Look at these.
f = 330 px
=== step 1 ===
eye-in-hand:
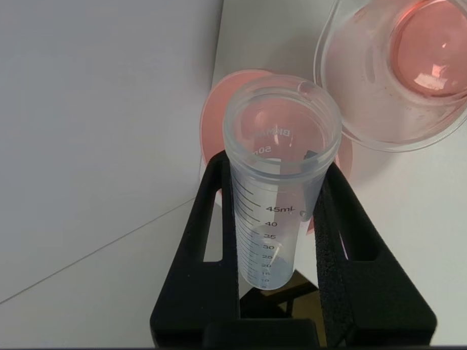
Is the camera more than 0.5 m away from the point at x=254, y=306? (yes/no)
Yes

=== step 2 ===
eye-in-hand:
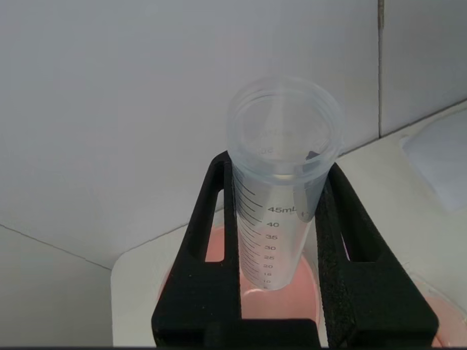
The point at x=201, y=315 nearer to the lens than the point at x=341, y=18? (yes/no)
Yes

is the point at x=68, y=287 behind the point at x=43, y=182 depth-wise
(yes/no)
Yes

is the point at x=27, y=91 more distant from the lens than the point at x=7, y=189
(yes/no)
No

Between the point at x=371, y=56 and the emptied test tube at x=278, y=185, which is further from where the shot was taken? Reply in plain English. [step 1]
Measured from the camera, the farther of the emptied test tube at x=278, y=185 and the point at x=371, y=56 is the point at x=371, y=56.

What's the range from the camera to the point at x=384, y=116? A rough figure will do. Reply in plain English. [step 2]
Relative to the camera, the point at x=384, y=116 sits at a depth of 0.37 m.

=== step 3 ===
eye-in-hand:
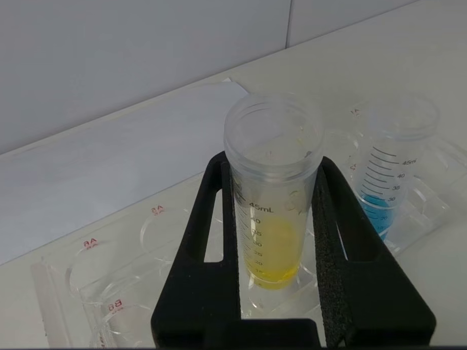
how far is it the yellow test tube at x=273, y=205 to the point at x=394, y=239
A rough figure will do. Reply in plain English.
Measured point to point, the yellow test tube at x=273, y=205 and the point at x=394, y=239 are 0.17 m apart.

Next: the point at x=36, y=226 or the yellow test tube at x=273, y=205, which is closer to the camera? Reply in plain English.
Comparing the point at x=36, y=226 with the yellow test tube at x=273, y=205, the nearer to the camera is the yellow test tube at x=273, y=205.

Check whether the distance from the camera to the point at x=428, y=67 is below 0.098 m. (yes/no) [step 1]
No

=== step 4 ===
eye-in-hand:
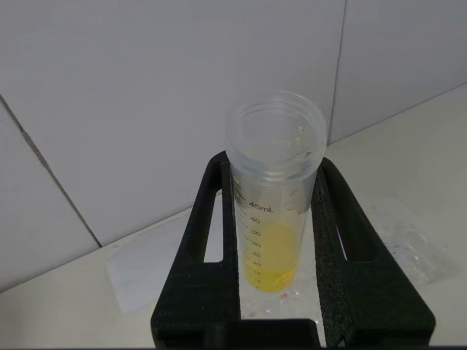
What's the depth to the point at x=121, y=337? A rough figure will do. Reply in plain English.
In camera coordinates, the point at x=121, y=337 has a depth of 0.37 m.

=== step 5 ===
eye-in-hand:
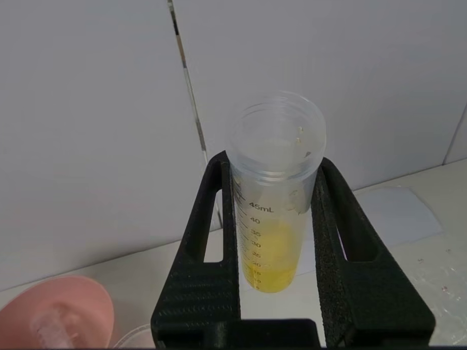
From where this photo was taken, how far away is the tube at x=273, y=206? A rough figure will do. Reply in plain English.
The camera is separated from the tube at x=273, y=206 by 0.11 m.

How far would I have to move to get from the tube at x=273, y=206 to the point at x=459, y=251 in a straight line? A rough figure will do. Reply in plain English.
The tube at x=273, y=206 and the point at x=459, y=251 sit about 0.44 m from each other.

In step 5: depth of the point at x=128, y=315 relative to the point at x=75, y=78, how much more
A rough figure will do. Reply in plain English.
The point at x=128, y=315 is more remote from the camera than the point at x=75, y=78 by 0.11 m.

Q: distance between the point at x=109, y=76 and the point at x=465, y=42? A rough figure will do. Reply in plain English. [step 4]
Measured in 3D, the distance from the point at x=109, y=76 to the point at x=465, y=42 is 0.62 m.

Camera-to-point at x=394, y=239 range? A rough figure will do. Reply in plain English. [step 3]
The depth of the point at x=394, y=239 is 0.24 m.

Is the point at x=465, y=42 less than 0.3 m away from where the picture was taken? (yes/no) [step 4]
No

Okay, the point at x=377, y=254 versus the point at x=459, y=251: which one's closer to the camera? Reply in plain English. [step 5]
Between the point at x=377, y=254 and the point at x=459, y=251, the one closer to the camera is the point at x=377, y=254.

